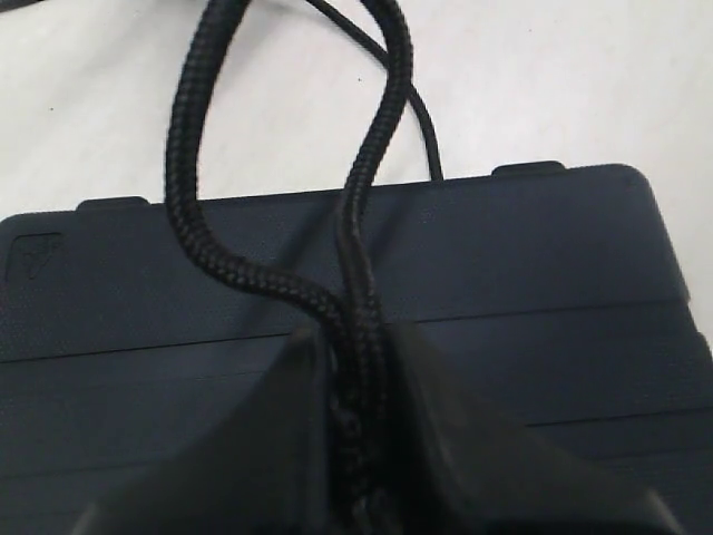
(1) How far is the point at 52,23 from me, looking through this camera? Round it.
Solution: 34 cm
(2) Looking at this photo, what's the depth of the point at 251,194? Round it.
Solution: 29 cm
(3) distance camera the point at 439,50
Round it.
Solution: 33 cm
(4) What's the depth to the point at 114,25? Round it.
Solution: 34 cm
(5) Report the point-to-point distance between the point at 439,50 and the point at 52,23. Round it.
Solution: 24 cm
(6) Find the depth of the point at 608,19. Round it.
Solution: 34 cm
